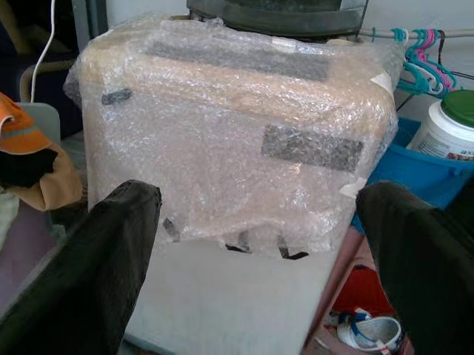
For my lab report, what is the width of the bubble wrap in millimetres? A rough figure will do.
=> 458mm
